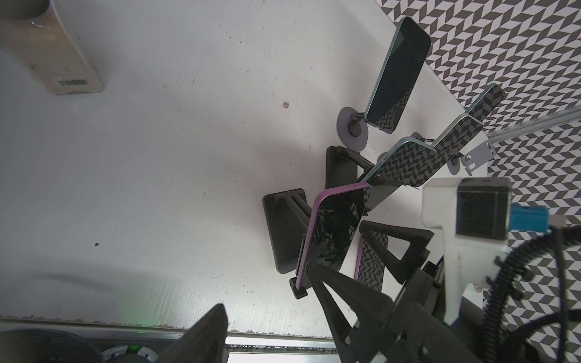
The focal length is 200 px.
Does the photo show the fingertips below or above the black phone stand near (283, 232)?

below

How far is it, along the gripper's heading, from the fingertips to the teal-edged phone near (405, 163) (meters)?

0.203

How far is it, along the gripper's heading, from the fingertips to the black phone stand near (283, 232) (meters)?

0.198

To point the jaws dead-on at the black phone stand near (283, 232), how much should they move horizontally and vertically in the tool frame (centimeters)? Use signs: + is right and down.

-4.2, 9.8

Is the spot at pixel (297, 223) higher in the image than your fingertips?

yes

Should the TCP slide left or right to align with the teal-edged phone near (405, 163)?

right

